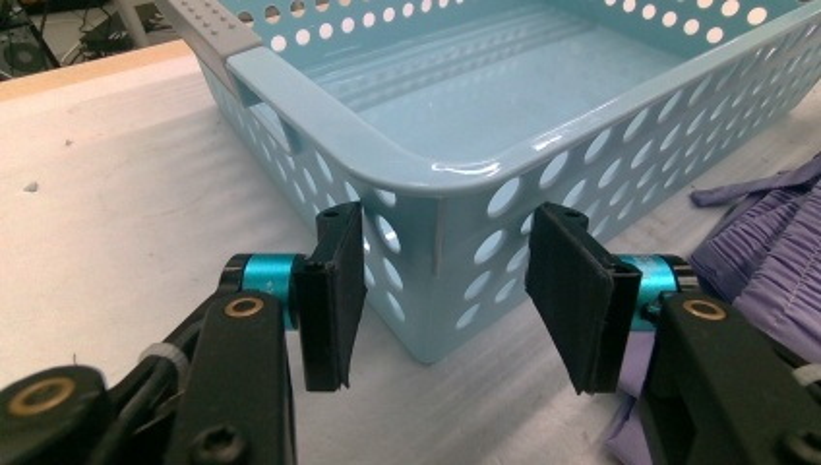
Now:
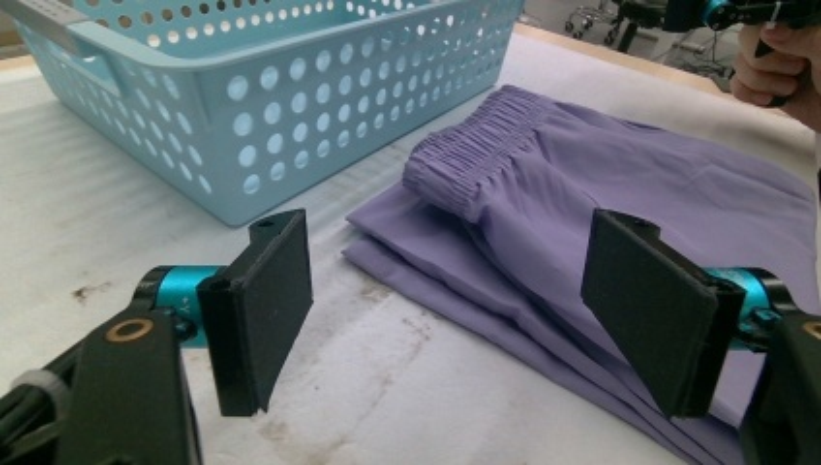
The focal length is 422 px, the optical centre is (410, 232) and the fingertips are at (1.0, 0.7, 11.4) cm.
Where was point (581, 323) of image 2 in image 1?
out of view
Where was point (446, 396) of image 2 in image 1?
out of view
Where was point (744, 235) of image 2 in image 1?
out of view
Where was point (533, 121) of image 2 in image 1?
out of view
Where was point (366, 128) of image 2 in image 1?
[631, 206]
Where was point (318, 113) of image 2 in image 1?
[590, 201]
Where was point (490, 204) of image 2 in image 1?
out of view
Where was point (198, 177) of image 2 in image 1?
[386, 292]
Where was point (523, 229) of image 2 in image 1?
out of view
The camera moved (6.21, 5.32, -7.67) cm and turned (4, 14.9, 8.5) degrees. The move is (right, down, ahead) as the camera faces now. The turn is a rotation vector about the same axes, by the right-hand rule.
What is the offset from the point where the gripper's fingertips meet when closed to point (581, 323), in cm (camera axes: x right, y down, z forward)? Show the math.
Match in image 1: out of view, so can't triangulate
Estimated depth ≈ 15.7 cm
Right of the camera = (x - centre x) · depth / focal length = (581 - 410) · 15.7 / 422 = 6.4 cm
Down from the camera = (y - centre y) · depth / focal length = (323 - 232) · 15.7 / 422 = 3.4 cm
Offset = (right, down, depth) - fingertips = (6.4, 3.4, 15.7) - (1.0, 0.7, 11.4) = (5.4, 2.7, 4.3) cm
If I closed now, would that point be between the fingertips? no
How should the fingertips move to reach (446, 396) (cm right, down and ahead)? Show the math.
Match in image 1: out of view, so can't triangulate
Estimated depth ≈ 15.1 cm
Right of the camera = (x - centre x) · depth / focal length = (446 - 410) · 15.1 / 422 = 1.3 cm
Down from the camera = (y - centre y) · depth / focal length = (396 - 232) · 15.1 / 422 = 5.9 cm
Offset = (right, down, depth) - fingertips = (1.3, 5.9, 15.1) - (1.0, 0.7, 11.4) = (0.3, 5.2, 3.7) cm
If I closed now, would that point be between the fingertips? no
